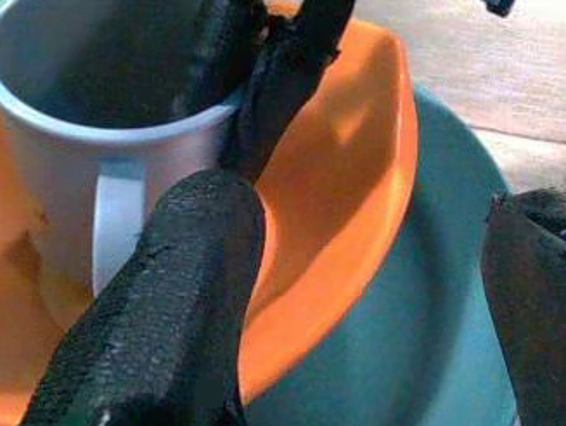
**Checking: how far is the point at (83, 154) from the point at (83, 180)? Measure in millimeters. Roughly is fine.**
The distance from the point at (83, 154) to the point at (83, 180) is 12 mm.

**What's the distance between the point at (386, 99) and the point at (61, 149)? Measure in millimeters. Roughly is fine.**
The segment joining the point at (386, 99) and the point at (61, 149) has a length of 108 mm.

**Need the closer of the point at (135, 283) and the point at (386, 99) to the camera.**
Comparing how far the point at (135, 283) and the point at (386, 99) are from the camera, the nearer is the point at (135, 283).

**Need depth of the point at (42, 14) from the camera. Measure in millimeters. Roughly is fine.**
Looking through the camera, the point at (42, 14) is about 207 mm away.

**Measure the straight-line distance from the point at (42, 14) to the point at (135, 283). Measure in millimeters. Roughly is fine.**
The 3D distance between the point at (42, 14) and the point at (135, 283) comes to 161 mm.

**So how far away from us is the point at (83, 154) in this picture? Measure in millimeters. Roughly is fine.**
Looking through the camera, the point at (83, 154) is about 173 mm away.

